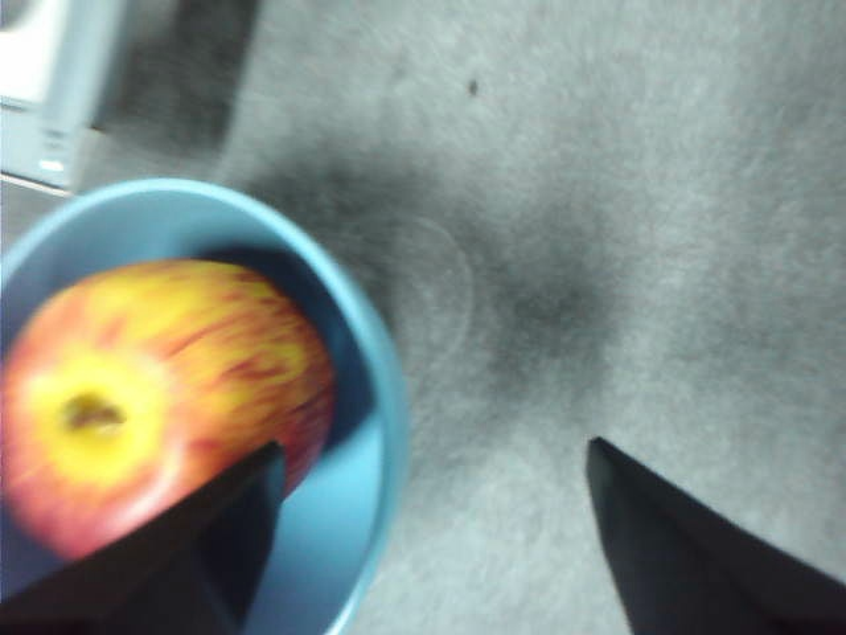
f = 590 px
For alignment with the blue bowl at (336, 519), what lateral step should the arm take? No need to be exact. left: 3 cm
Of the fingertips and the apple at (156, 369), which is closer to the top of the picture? the apple at (156, 369)
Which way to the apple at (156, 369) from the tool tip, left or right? left
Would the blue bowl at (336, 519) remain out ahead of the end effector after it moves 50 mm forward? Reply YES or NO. NO
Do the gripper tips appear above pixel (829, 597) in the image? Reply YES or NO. YES
